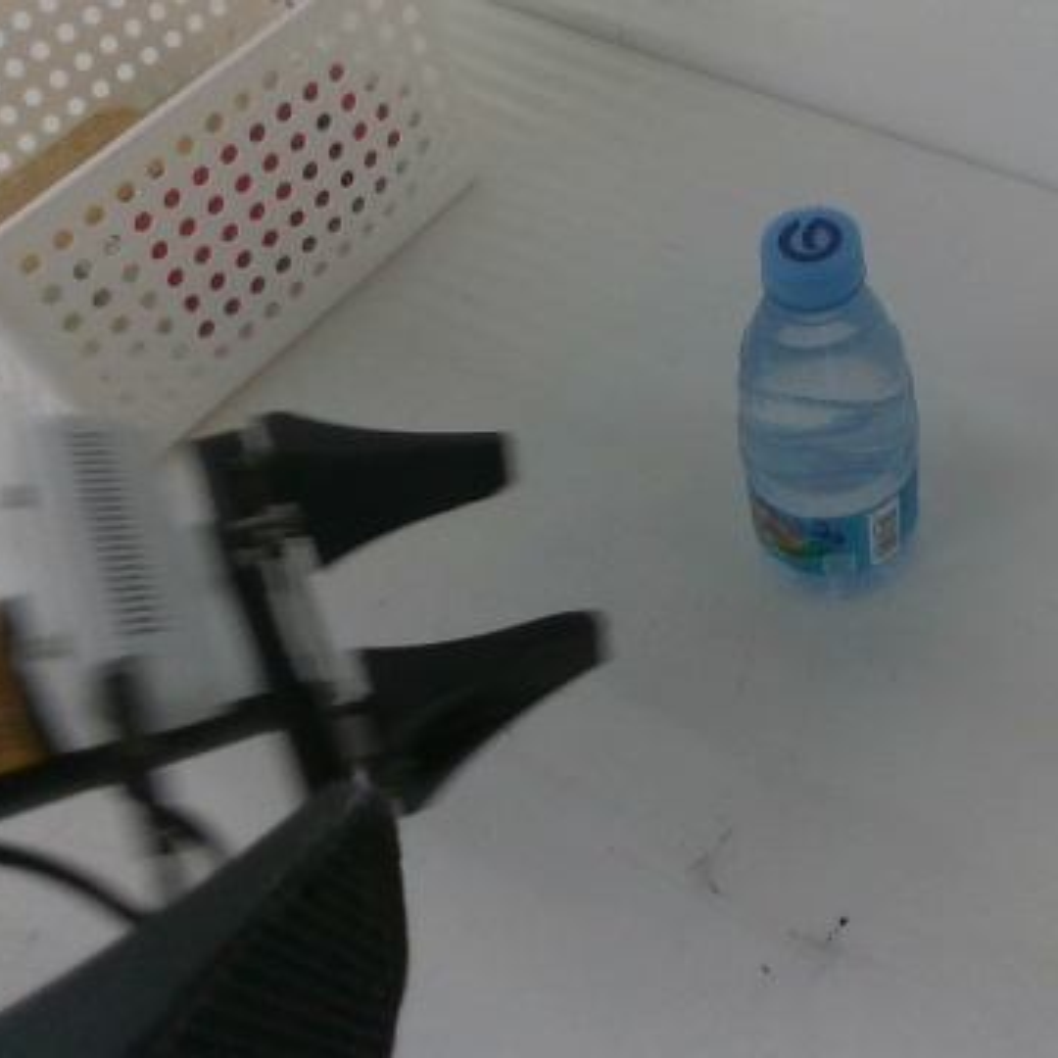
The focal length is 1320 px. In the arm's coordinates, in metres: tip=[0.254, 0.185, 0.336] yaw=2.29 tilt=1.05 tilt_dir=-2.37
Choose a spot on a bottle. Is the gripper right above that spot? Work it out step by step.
Bottle: pixel (827, 415)
Where the gripper would land: below the picture
Gap right in the picture ~ 0.005 m
Gap up in the picture ~ 0.265 m
Picture right, in the arm's axes = (cos(yaw), sin(yaw)) = (cos(2.29), sin(2.29)) = (-0.659, 0.752)
Picture up, in the arm's axes = (-sin(yaw), cos(yaw)) = (-0.752, -0.659)
Move = gap right * picture right + gap up * picture up = 0.005 * (-0.659, 0.752) + 0.265 * (-0.752, -0.659) = (-0.203, -0.171) m
Goal = tip + move = (0.254, 0.185) + (-0.203, -0.171) = (0.051, 0.014) m
Length of the move = sqrt((-0.203)**2 + (-0.171)**2) = 0.265 m
Lined up (within 0.02 m)? 0.265 >= 0.02, so no
